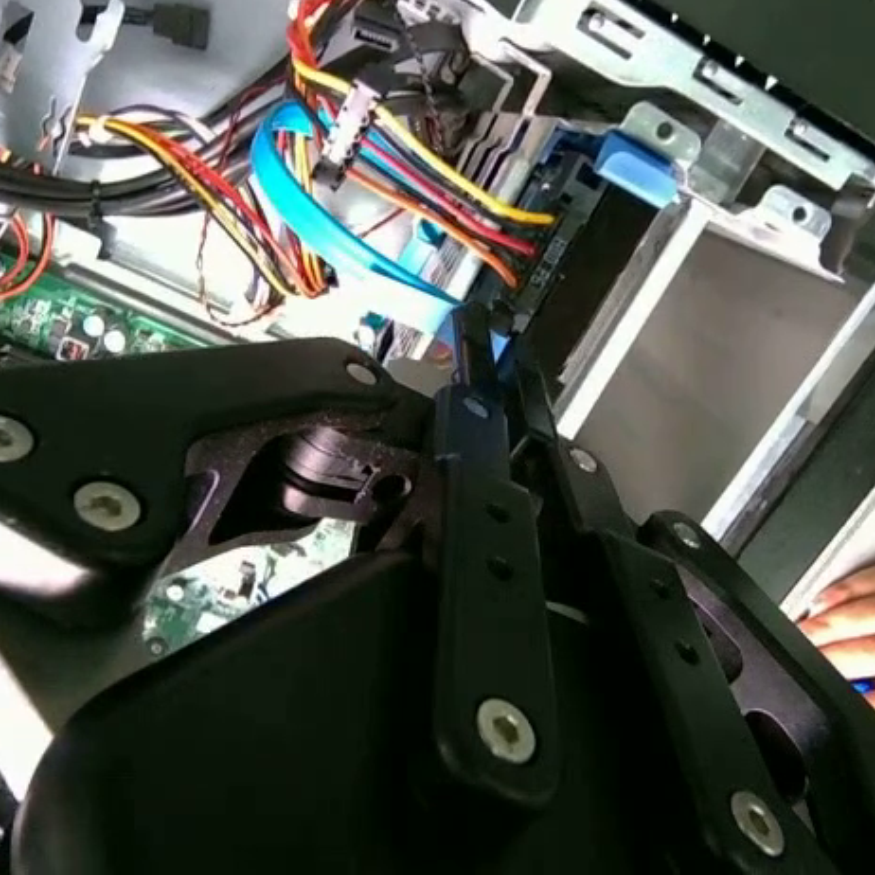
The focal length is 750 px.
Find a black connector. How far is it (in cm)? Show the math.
Position in the image: (182, 23)
Opposite edges: (153, 19), (209, 30)
Size in pixels = sqrt((209 - 153)^2 + (30 - 19)^2) = 57 px
Actual size: about 2.0 cm
Depth = focal length * actual size / size in pixels = 750 * 2.0 / 57 = 26.3 cm
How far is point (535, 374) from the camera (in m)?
0.150
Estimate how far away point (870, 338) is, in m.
0.164
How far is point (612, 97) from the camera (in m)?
0.164
